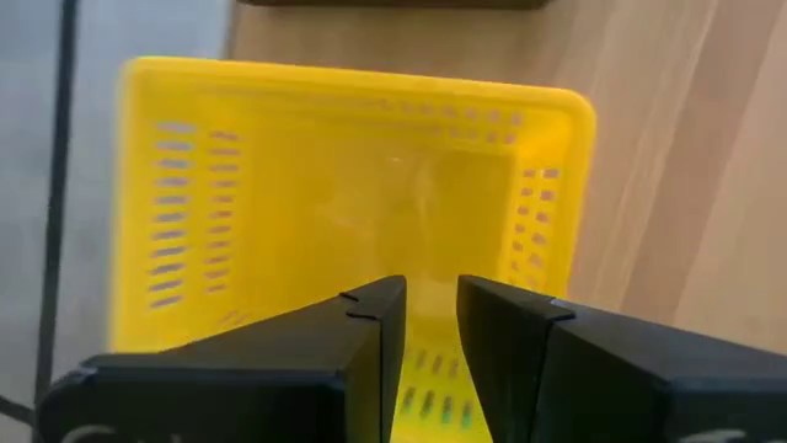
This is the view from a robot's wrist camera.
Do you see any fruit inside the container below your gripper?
No, there is no fruit inside the container.

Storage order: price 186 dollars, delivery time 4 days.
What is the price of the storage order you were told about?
The price of the storage order is 186 dollars.

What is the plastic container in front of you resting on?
It is resting on a wooden surface.

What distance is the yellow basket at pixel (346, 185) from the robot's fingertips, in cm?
~11.7cm

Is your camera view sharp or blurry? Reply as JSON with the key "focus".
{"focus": "blurry"}

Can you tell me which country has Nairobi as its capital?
Kenya

